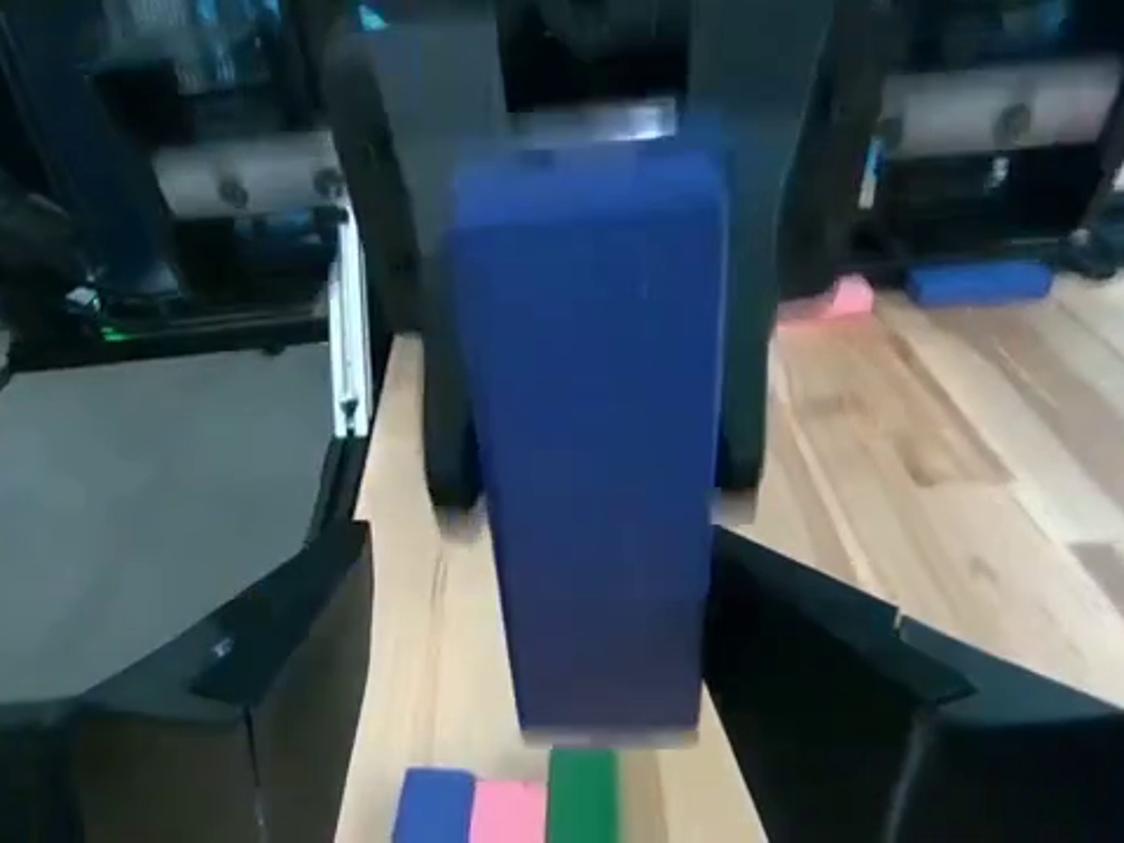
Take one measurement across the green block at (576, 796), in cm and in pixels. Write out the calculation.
Actual size: about 2.3 cm
Edges: (549, 796), (619, 796)
Size in pixels = 619 - 549 = 70 px
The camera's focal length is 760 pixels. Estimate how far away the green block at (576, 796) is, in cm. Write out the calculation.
Distance = focal length * actual size / size in pixels = 760 * 2.3 / 70 = 25.0 cm
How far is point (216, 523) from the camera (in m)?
1.652
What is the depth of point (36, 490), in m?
1.835
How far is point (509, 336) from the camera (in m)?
0.064
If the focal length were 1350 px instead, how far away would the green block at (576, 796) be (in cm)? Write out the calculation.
Distance = focal length * actual size / size in pixels = 1350 * 2.3 / 70 = 44.4 cm
